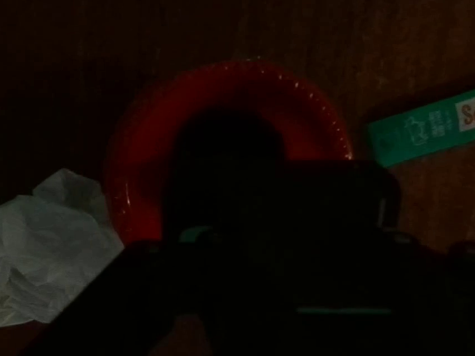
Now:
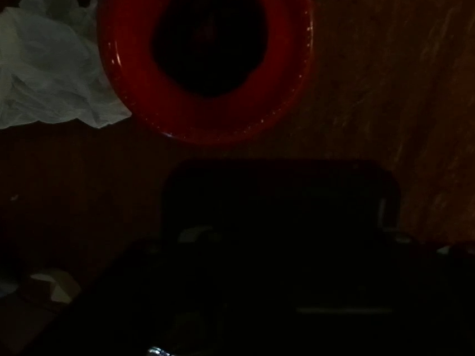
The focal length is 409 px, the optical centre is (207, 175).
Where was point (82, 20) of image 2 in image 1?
[105, 208]
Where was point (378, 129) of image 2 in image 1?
hidden
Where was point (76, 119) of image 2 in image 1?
hidden
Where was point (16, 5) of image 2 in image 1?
[30, 193]
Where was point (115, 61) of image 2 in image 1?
hidden
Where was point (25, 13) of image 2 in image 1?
[40, 201]
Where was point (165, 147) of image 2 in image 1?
[188, 346]
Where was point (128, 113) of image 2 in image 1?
hidden
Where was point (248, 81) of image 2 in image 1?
hidden
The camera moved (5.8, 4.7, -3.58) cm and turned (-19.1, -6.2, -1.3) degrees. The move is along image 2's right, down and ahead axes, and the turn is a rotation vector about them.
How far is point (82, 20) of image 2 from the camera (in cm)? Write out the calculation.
In image 1: (105, 208)
Lens distortion: small
With the camera's turn undone = (105, 208) rotated by (19.1, 6.2, 1.3) degrees = (150, 68)
Disparity in x = 150 - 82 = 68 px
Pixels from centre = 150 - 207 = -57 px
Depth = (focal length * move right - pixels from centre * move ahead) / disparity = (409 * 5.8 - (-57) * (-3.58)) / 68 = (2372.2 - 204.06) / 68 = 2168.14 / 68 = 31.9 cm
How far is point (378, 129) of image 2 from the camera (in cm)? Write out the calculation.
In image 1: hidden, so can't triangulate
Estimated depth ≈ 34.8 cm
